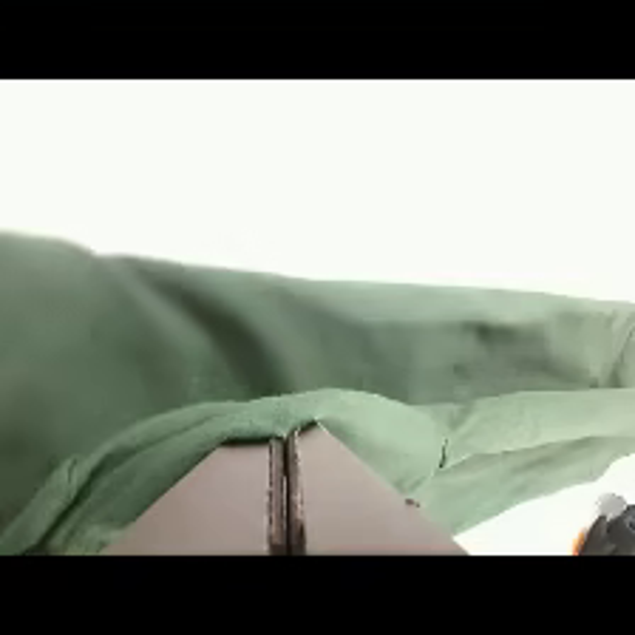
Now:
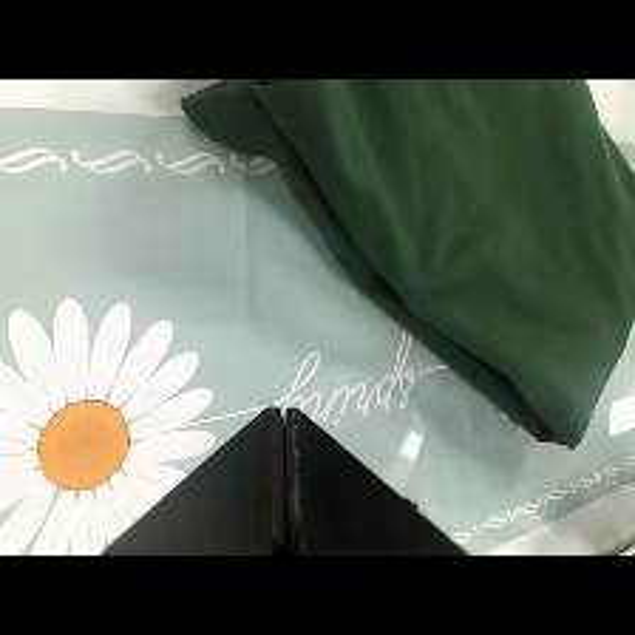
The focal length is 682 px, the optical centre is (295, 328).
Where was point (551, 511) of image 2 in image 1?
out of view
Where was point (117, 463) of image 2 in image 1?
out of view
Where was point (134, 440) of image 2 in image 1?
out of view
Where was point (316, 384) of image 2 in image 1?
out of view
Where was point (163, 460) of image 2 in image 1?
out of view
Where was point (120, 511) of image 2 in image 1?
out of view
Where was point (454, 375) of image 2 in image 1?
out of view
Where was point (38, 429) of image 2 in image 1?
out of view
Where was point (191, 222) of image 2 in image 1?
out of view
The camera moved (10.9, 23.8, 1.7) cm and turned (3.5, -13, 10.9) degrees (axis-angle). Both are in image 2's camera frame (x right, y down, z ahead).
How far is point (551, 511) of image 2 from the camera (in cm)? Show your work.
In image 1: out of view, so can't triangulate
Depth by eye ≈ 47.5 cm
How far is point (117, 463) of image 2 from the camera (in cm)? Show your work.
In image 1: out of view, so can't triangulate
Depth by eye ≈ 28.5 cm
